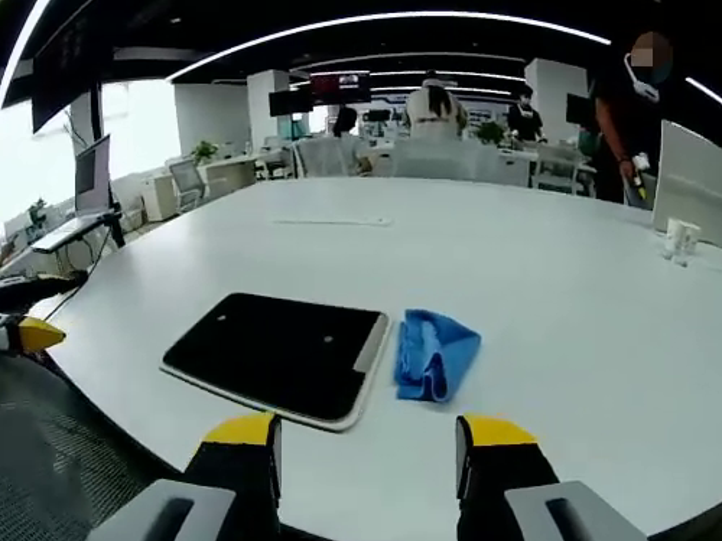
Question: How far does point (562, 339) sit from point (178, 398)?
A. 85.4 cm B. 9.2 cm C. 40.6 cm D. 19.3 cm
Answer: C

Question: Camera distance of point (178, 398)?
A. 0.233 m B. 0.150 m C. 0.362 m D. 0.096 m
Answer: A

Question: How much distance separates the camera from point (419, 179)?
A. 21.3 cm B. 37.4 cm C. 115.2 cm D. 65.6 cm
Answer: C

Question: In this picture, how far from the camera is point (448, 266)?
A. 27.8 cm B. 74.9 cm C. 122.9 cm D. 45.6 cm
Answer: D

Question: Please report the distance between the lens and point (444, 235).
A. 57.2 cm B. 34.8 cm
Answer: A

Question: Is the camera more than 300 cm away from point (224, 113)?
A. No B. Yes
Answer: B

